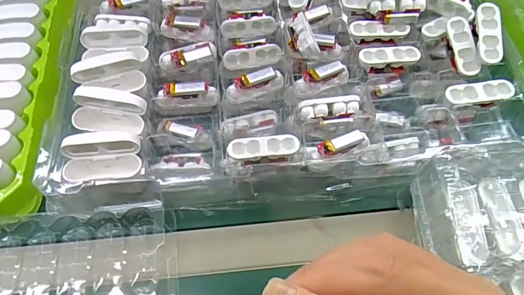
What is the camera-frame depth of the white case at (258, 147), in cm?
34.8
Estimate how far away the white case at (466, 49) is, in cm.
38.8
